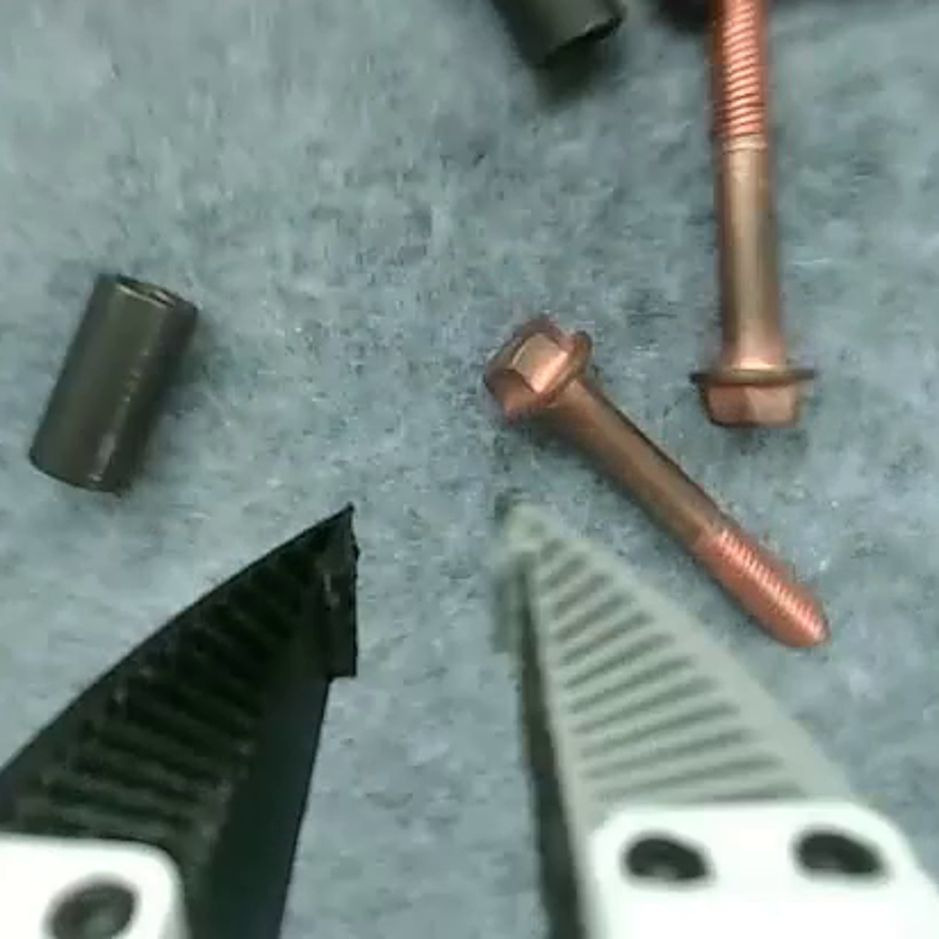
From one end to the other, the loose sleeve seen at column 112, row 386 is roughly 4 centimetres.
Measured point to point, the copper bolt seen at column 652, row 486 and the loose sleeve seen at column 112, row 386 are 9 centimetres apart.
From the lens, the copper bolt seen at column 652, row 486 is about 17 centimetres away.
